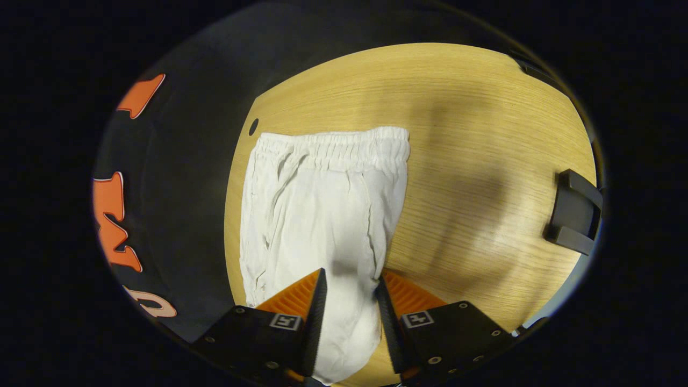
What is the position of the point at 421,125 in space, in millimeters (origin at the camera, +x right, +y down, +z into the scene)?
(69, -74, 131)

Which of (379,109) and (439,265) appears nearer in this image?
(439,265)

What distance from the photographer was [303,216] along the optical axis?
0.636ft

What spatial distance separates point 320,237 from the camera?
0.18 meters

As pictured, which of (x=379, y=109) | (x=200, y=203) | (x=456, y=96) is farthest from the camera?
(x=200, y=203)

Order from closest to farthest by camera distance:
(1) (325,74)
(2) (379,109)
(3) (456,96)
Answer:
1. (3) (456,96)
2. (2) (379,109)
3. (1) (325,74)

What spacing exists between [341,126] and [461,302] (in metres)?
0.22

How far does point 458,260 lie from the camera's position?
103 millimetres

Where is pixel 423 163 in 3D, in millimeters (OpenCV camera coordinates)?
(65, -32, 129)

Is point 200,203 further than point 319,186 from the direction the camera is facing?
Yes

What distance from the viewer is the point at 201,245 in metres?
0.46

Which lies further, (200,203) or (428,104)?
(200,203)

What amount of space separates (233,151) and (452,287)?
0.69 metres

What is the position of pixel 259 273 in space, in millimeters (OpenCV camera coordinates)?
(-153, 153, 252)

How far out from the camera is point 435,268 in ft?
0.38

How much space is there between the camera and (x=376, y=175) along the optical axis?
14.6 centimetres

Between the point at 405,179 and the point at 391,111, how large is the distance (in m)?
0.08

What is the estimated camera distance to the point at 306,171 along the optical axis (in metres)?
0.20

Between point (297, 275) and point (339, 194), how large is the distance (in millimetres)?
126

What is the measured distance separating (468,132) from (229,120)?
0.67 meters

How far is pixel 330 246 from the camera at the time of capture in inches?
6.72

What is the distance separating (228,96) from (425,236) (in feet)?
2.38

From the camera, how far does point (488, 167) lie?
0.310 ft
